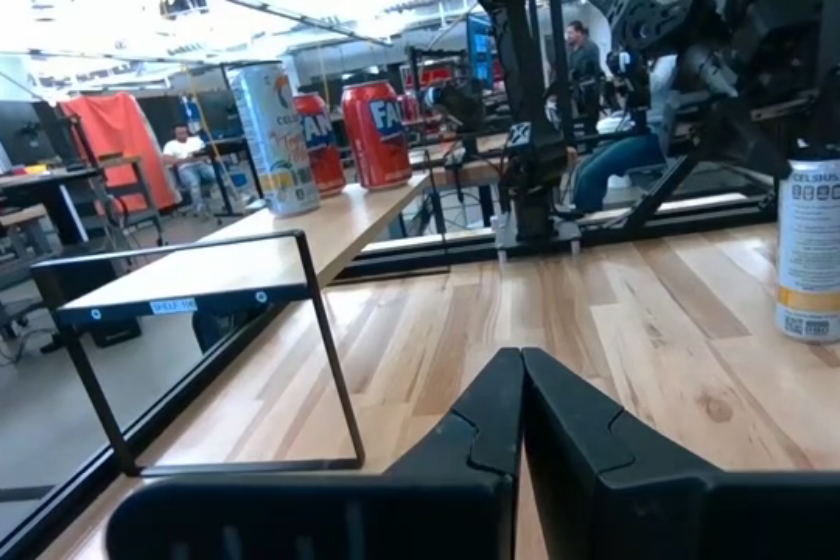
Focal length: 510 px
Input: Along the tool's pointing axis, how far past the tip is the tall can @ (825, 187)?
Output: 280 mm.
Input: Is the tall can @ (825, 187) located on the left relative to the gripper in this image?
Output: Nope.
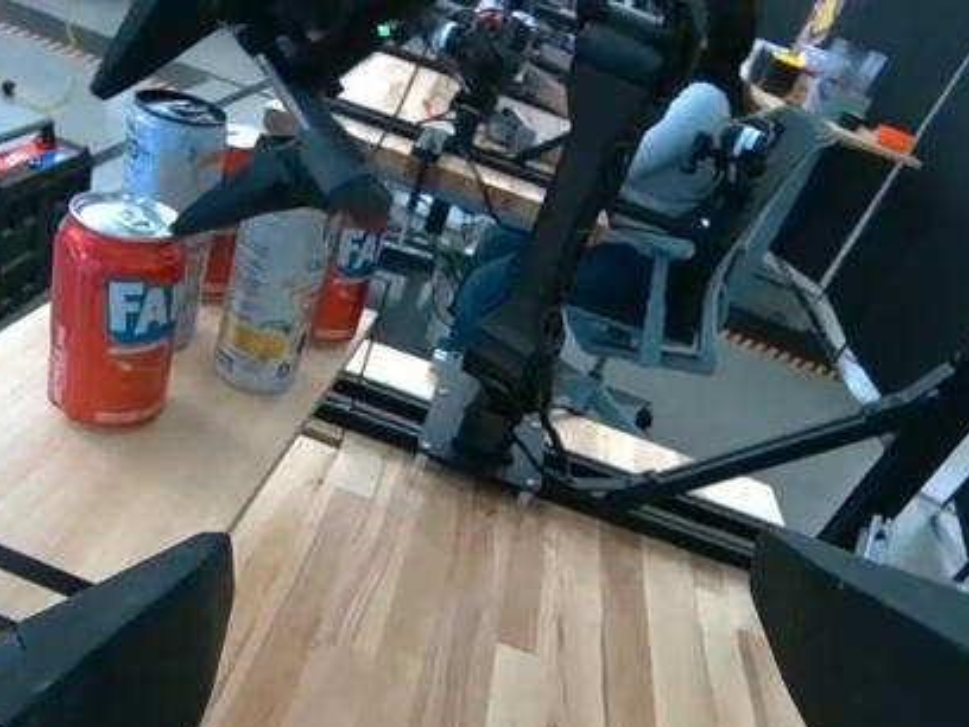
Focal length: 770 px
Input: Along the tool's pointing axis, how far past the tip is the tall can @ (174, 143)?
Output: 370 mm.
Input: Is the tall can @ (174, 143) located on the left relative to the gripper in this image?
Output: Yep.
